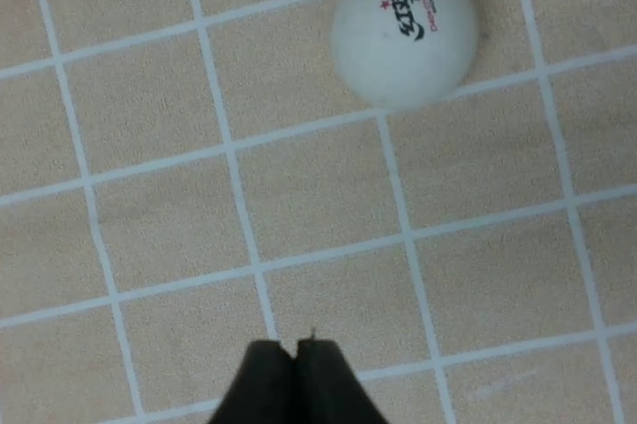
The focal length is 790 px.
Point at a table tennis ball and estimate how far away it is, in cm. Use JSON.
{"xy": [403, 28], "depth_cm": 20.1}
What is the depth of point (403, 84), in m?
0.21
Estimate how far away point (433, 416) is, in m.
0.24
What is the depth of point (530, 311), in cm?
23.7
